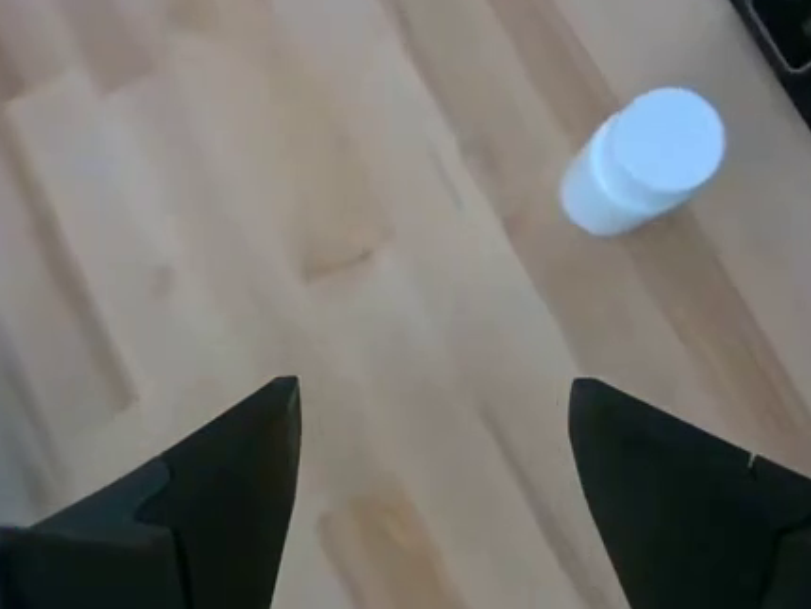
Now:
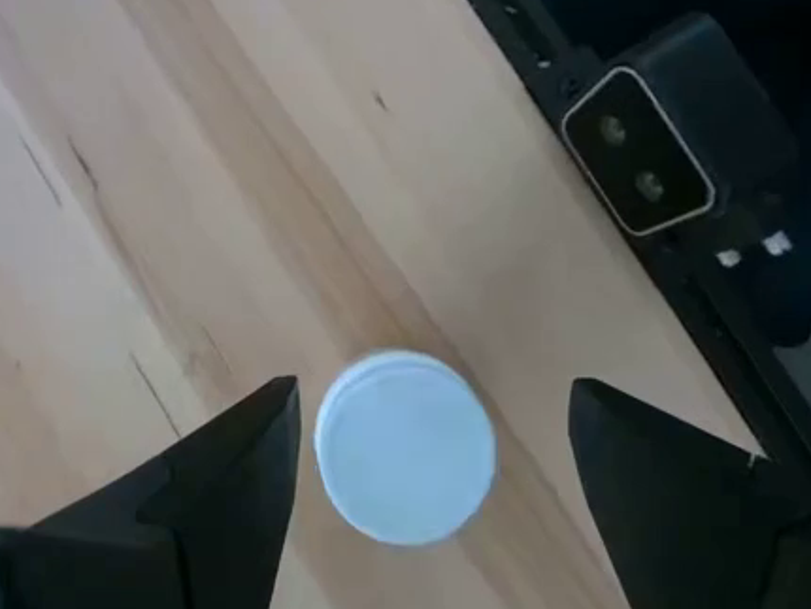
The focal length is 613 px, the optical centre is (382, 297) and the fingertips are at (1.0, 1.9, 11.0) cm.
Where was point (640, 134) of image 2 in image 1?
out of view
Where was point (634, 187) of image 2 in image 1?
[802, 32]
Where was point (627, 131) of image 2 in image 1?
out of view
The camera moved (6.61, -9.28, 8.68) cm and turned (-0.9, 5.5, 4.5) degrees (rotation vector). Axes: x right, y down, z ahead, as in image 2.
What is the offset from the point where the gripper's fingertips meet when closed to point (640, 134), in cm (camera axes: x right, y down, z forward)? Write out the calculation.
Match in image 1: out of view, so can't triangulate
Estimated depth ≈ 15.8 cm
Right of the camera = (x − centre x) × depth / focal length = (640 − 382) × 15.8 / 613 = 6.6 cm
Down from the camera = (y − centre y) × depth / focal length = (134 − 297) × 15.8 / 613 = -4.2 cm
From the fingertips = (right, down, depth) − fingertips = (6.6, -4.2, 15.8) − (1.0, 1.9, 11.0) = (5.6, -6.1, 4.8) cm
Between the fingers? no
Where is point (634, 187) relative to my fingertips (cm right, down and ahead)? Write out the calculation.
Match in image 1: (802, 32)
Lens distortion: small
With the camera's turn undone = (802, 32) rotated by (0.9, -5.5, -4.5) degrees = (702, 7)
Parallax in y = 7 − 187 = -180 px
Pixels from centre = 7 − 297 = -290 px
Depth = (focal length × move down − pixels from centre × move ahead) / parallax = (613 × (-9.28) − (-290) × 8.68) / (-180) = (-5688.64 − (-2517.2)) / (-180) = -3171.44 / (-180) = 17.6 cm
Right of the camera = (x − centre x) × depth / focal length = (634 − 382) × 17.6 / 613 = 7.2 cm
Down from the camera = (y − centre y) × depth / focal length = (187 − 297) × 17.6 / 613 = -3.2 cm
From the fingertips = (right, down, depth) − fingertips = (7.2, -3.2, 17.6) − (1.0, 1.9, 11.0) = (6.2, -5.1, 6.6) cm
Between the fingers? no
